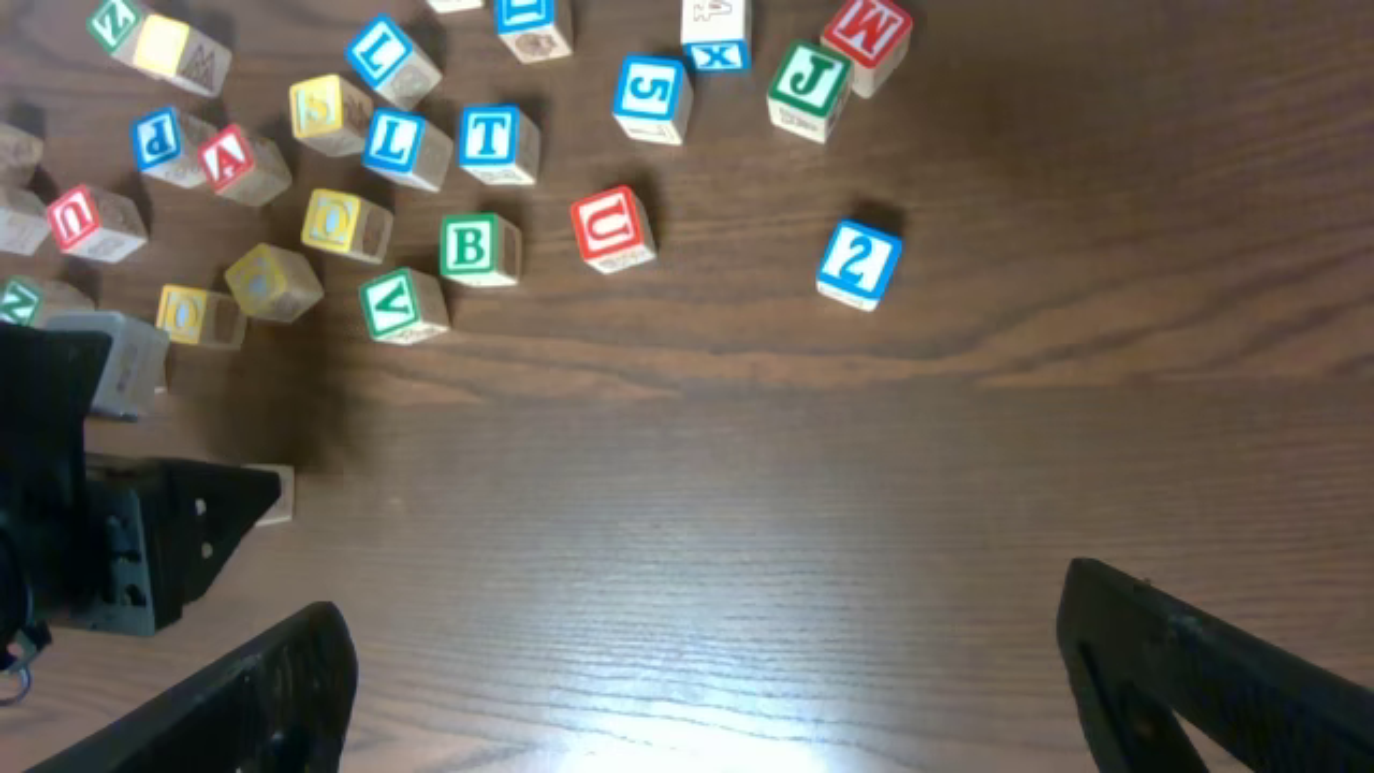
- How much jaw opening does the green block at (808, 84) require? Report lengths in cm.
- 3.0 centimeters
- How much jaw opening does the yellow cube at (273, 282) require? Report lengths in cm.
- 4.0 centimeters
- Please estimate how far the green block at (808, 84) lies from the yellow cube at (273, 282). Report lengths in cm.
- 28.9 centimeters
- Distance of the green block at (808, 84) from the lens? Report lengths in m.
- 0.314 meters
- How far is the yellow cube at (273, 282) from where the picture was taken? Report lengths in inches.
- 14.4 inches
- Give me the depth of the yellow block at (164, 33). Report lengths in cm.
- 38.7 centimeters
